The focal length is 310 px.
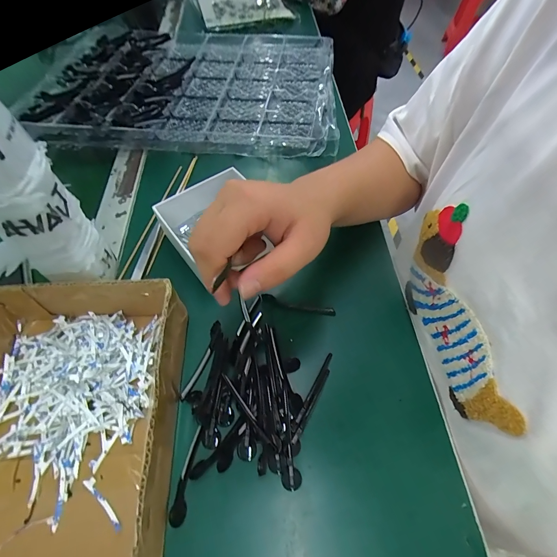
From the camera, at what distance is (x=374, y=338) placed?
0.38 m

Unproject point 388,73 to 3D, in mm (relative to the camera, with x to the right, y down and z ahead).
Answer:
(357, -664, 1009)

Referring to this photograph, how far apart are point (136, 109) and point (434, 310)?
0.46 meters

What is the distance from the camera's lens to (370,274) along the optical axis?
36.3 centimetres

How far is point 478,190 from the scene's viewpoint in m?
0.21

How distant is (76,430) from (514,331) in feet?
1.05

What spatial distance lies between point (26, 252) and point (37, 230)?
35mm

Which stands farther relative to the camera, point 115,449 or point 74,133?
point 74,133

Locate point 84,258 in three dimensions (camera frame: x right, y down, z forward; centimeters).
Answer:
(-17.2, -1.8, 27.6)

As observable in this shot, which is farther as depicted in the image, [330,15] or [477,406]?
[330,15]

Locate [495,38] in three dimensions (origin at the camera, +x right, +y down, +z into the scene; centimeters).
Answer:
(14.7, -16.3, 21.1)

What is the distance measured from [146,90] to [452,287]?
1.617 feet

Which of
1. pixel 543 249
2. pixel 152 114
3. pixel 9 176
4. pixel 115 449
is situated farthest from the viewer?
pixel 152 114

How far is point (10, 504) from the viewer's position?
0.721 feet

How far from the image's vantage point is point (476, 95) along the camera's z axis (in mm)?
228

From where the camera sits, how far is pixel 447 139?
10.25 inches

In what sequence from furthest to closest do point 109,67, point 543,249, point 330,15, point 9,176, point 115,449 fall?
point 330,15
point 109,67
point 115,449
point 9,176
point 543,249

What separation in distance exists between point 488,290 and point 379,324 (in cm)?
17.1

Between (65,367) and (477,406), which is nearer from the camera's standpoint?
(477,406)

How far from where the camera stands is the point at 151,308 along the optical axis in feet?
0.96

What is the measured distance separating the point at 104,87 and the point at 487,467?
25.44 inches

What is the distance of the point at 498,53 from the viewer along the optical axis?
0.21 m

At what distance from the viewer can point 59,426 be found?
0.800 ft
